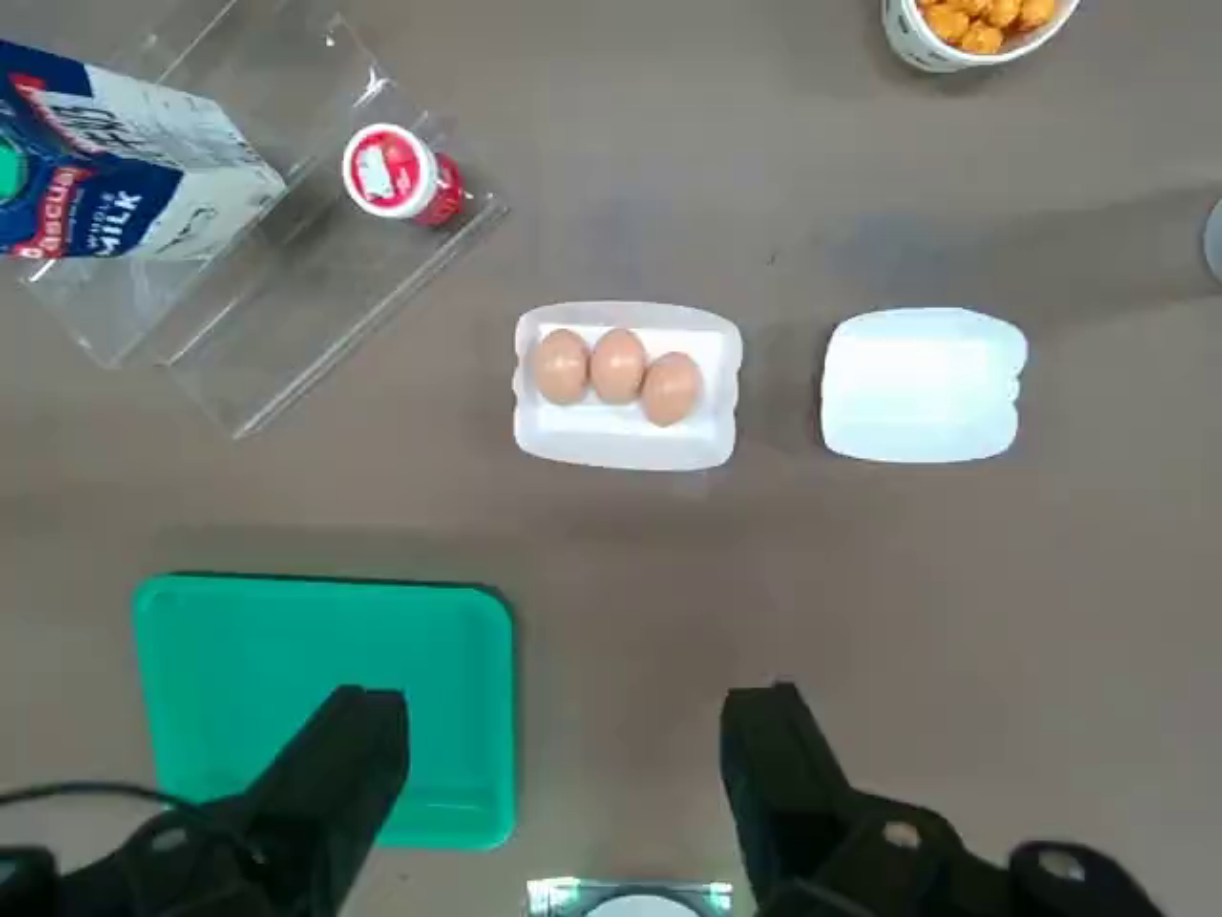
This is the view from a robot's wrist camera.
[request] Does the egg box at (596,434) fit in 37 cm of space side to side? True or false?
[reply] true
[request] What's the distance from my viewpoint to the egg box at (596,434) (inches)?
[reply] 23.1 in
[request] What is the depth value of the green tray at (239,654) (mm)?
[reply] 667 mm
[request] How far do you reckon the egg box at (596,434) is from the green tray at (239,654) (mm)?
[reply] 390 mm
